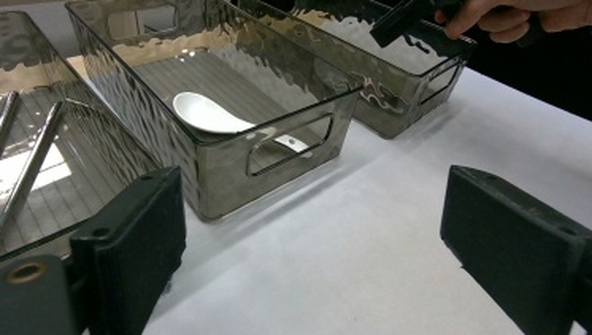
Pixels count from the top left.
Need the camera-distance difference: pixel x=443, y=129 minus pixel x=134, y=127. 9.7 cm
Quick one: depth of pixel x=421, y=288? 24.1 cm
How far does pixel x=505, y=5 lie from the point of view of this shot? 30.3 cm
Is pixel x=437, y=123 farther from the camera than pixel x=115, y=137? Yes
